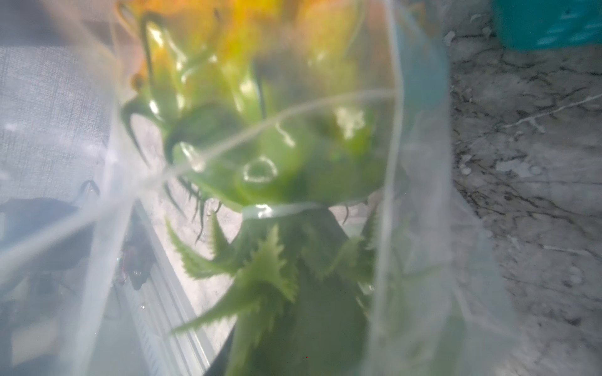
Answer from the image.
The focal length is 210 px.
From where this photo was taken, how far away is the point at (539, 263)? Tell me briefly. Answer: 10.9 cm or so.
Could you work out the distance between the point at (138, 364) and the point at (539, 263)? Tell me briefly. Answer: The distance is about 48.6 cm.
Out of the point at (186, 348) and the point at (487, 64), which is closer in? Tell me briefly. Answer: The closer one is the point at (487, 64).
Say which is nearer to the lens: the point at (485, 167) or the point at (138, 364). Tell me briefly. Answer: Closer: the point at (485, 167)
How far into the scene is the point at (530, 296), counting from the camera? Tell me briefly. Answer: It's roughly 11.0 cm from the lens.
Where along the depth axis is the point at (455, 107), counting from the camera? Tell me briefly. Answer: It's about 13.6 cm away.
